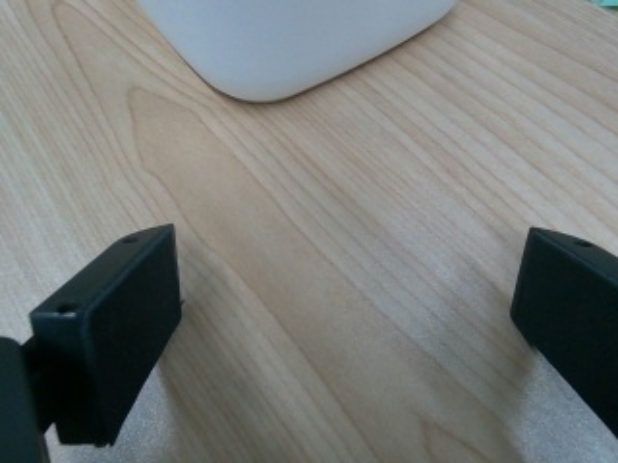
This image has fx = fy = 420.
Now find how far point (x=394, y=172) is from point (x=130, y=230).
[A] 7.6 cm
[B] 14.7 cm
A

What depth does the camera see point (x=130, y=230) at?
[A] 22.6 cm
[B] 11.3 cm
B

Give the 3D distance separating point (x=141, y=409) and point (x=58, y=149).
[A] 2.4 cm
[B] 8.2 cm
[C] 5.4 cm
[D] 3.6 cm
B

So how far away from us is point (x=141, y=409) in this picture?
[A] 9.2 cm
[B] 5.3 cm
A

Point (x=157, y=31) closer than point (x=184, y=309)?
[A] No
[B] Yes
A

